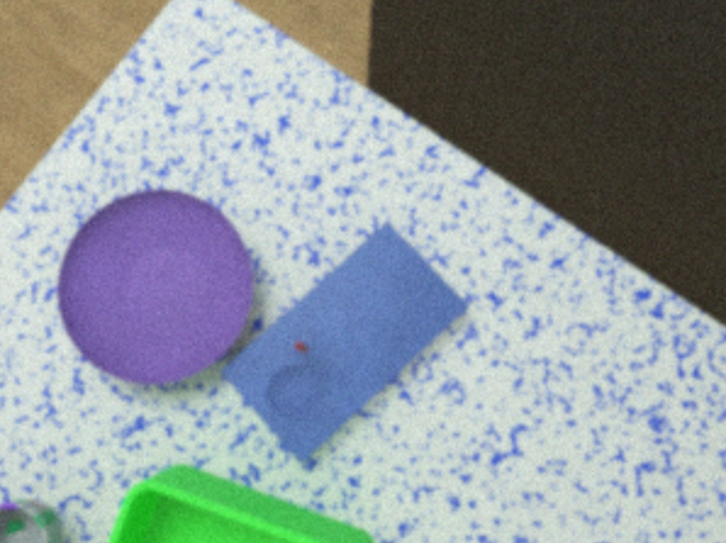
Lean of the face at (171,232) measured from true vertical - 60 deg
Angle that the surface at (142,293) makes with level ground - 0 deg
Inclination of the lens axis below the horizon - 81 deg
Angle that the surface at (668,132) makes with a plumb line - 0 deg
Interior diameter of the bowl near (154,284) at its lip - 15 centimeters
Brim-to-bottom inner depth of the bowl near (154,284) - 4 centimeters
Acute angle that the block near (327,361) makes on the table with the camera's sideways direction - 43 deg
